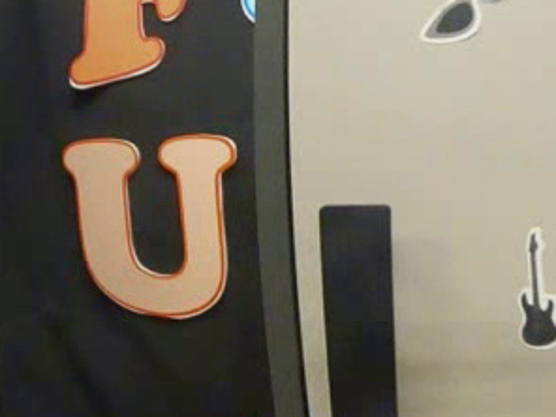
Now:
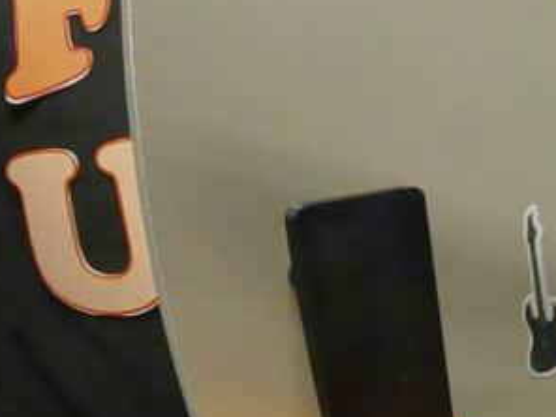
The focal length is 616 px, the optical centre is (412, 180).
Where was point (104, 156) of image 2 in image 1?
[168, 152]
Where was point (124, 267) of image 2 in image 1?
[178, 268]
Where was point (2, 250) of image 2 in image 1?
[50, 237]
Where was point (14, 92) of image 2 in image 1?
[79, 77]
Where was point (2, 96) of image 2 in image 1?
[67, 80]
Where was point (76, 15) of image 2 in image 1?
[150, 3]
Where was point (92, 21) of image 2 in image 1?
[168, 11]
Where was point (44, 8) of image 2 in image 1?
out of view
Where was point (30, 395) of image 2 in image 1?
[60, 379]
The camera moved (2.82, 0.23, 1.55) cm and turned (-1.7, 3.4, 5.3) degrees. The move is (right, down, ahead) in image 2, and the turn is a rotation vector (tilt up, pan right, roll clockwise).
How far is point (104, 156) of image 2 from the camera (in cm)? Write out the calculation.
Match in image 1: (168, 152)
Lens distortion: too large to triangulate
Depth ≈ 77.2 cm
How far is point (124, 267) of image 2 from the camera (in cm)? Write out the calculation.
Match in image 1: (178, 268)
Lens distortion: too large to triangulate
Depth ≈ 77.7 cm
